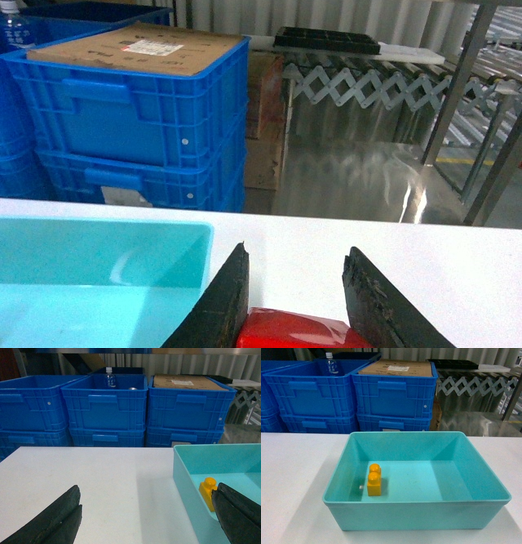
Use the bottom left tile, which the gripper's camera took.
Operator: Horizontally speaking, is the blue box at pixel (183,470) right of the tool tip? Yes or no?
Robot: Yes.
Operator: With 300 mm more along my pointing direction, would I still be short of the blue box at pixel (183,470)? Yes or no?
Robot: No.
